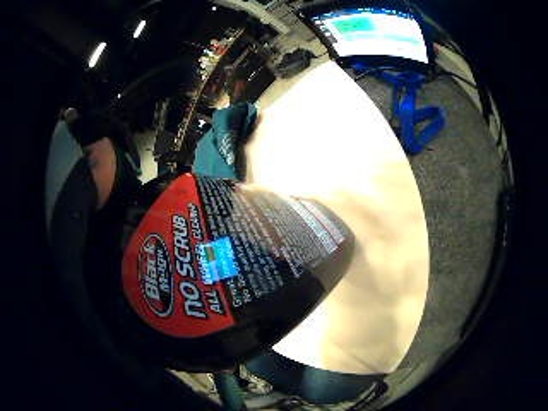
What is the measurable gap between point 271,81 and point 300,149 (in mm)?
1710

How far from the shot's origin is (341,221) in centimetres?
10.5

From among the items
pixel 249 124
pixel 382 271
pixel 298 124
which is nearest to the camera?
pixel 382 271

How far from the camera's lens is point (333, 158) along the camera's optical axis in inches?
4.65

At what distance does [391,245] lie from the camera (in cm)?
7.3

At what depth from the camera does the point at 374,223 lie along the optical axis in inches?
3.39

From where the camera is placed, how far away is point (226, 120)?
17.6 centimetres

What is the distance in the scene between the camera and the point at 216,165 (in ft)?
0.666

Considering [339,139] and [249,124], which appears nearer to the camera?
[339,139]

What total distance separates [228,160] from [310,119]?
5.27 inches

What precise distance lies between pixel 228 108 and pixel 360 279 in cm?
28.8

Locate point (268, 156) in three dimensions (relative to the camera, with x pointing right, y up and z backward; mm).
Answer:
(-15, 63, -191)

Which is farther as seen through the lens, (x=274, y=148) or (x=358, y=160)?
(x=274, y=148)

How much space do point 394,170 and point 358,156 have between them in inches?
1.30

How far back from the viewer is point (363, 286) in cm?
8.3

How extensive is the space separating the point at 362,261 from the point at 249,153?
0.230m

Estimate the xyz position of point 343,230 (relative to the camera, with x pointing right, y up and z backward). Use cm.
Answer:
(5.3, -2.6, -9.6)

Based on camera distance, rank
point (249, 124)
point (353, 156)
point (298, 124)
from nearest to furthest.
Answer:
point (353, 156) < point (298, 124) < point (249, 124)

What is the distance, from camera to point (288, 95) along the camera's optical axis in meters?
0.173

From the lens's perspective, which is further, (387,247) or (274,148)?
(274,148)

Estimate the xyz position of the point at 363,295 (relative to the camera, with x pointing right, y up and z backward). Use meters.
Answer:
(0.075, -0.085, -0.081)

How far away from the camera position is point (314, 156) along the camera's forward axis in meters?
0.134
